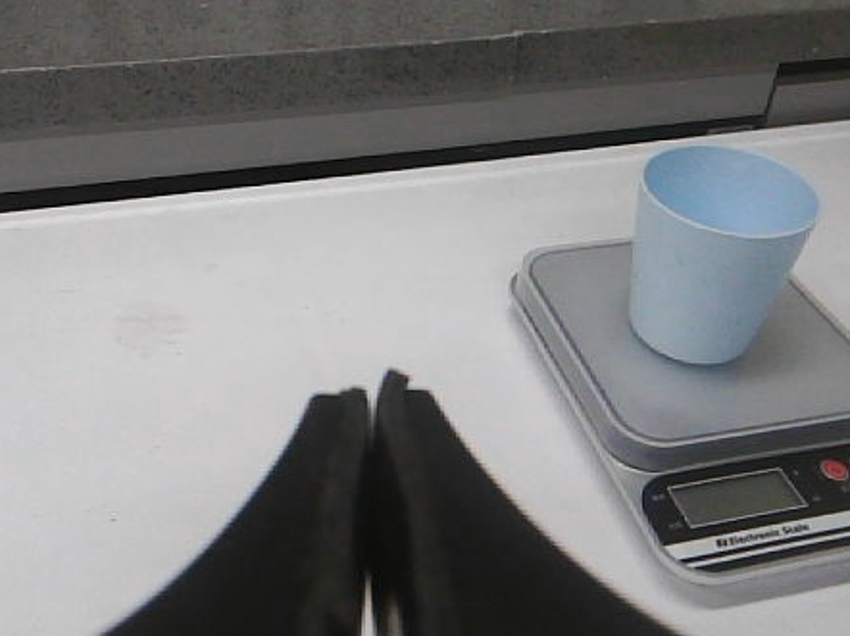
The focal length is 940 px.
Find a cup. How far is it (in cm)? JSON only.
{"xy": [722, 256], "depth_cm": 39.4}
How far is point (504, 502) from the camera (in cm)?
9.0
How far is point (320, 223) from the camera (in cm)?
59.6
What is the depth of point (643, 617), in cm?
6.9
